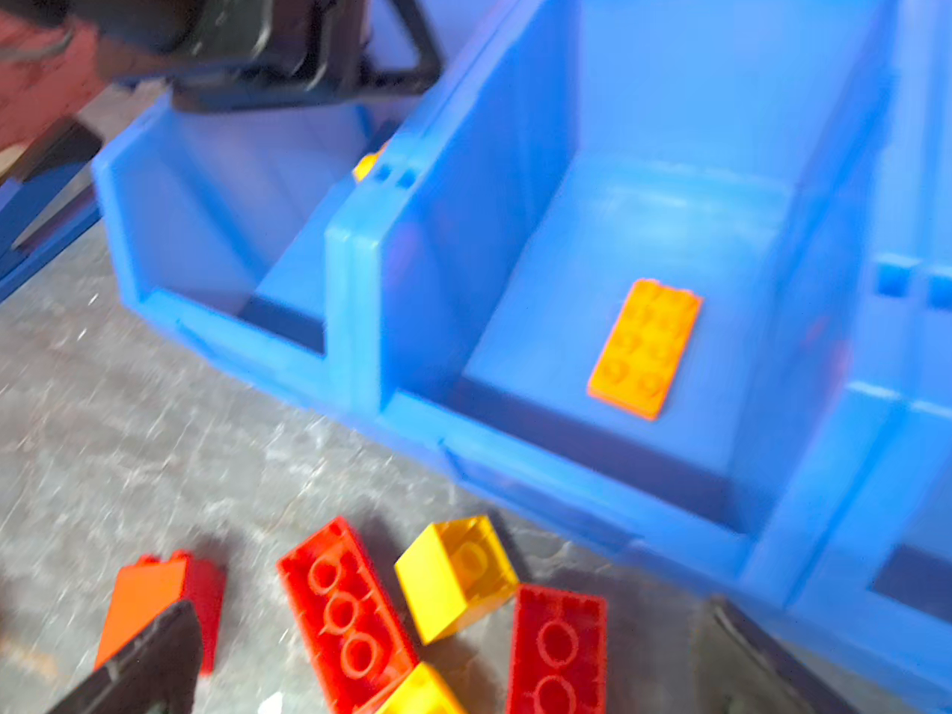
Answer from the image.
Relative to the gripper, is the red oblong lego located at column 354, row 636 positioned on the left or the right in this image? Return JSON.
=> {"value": "left"}
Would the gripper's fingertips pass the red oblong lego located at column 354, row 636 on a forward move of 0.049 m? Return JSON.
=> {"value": false}
